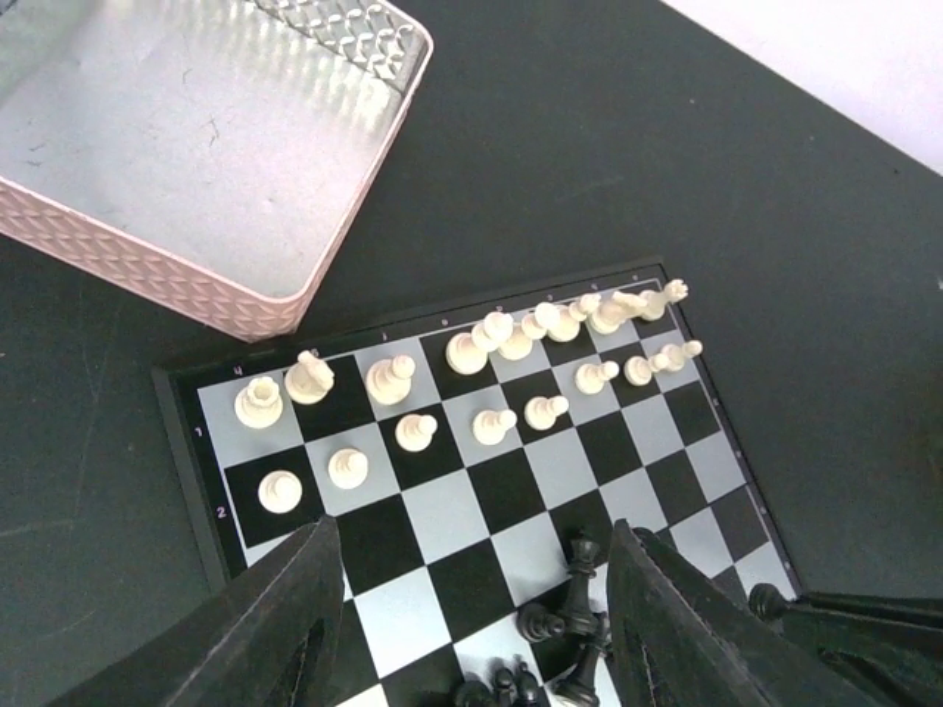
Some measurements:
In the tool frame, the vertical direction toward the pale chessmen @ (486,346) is down.
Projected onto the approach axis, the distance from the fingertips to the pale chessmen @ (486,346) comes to 154 millimeters.
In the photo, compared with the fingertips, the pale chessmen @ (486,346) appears higher.
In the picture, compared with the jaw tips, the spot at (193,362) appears higher.
